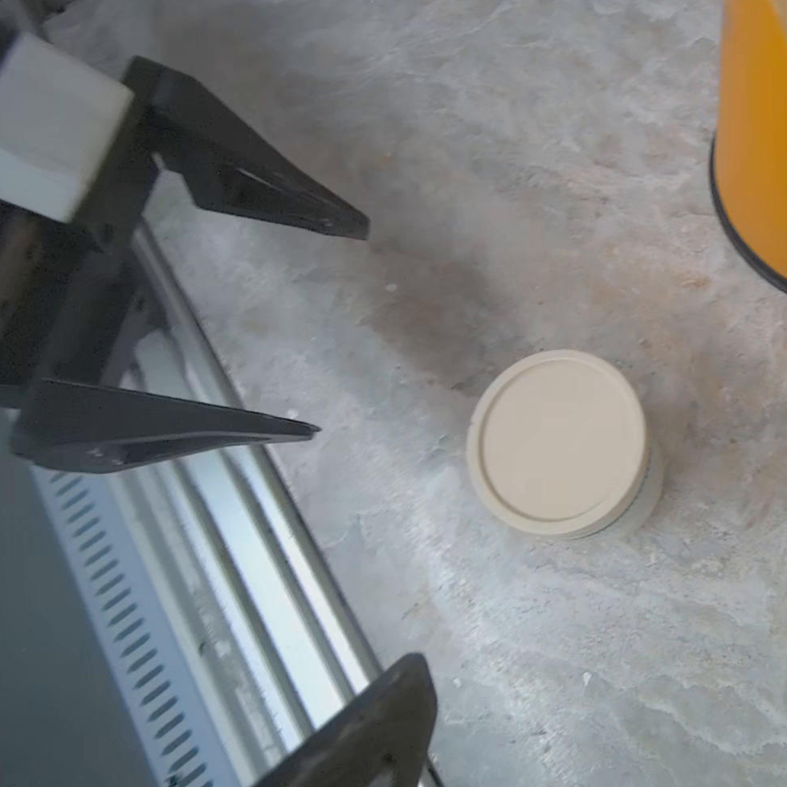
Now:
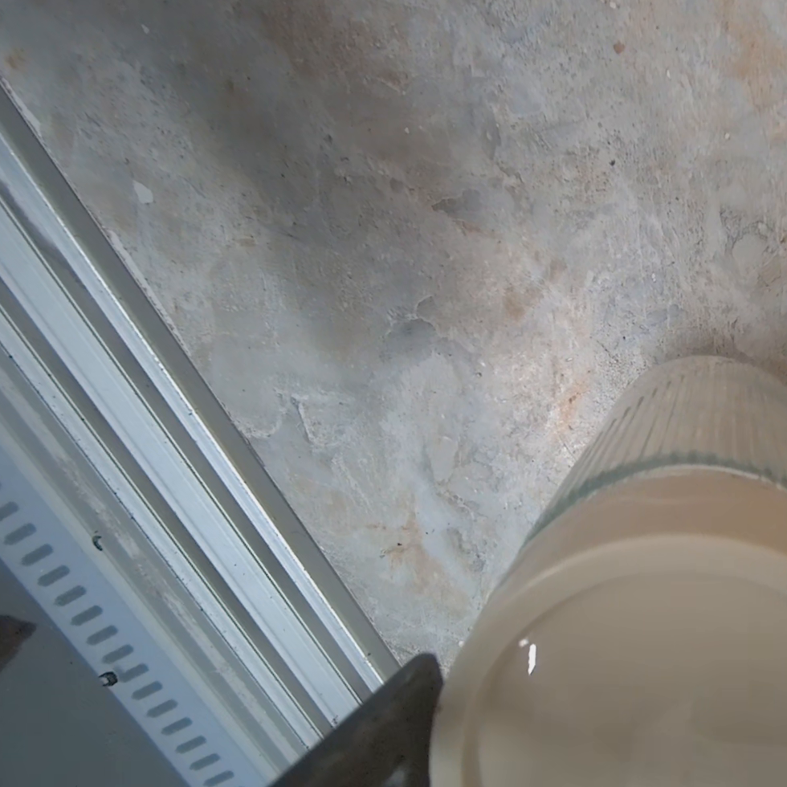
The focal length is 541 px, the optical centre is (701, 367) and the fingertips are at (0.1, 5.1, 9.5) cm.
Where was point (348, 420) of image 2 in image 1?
[391, 521]
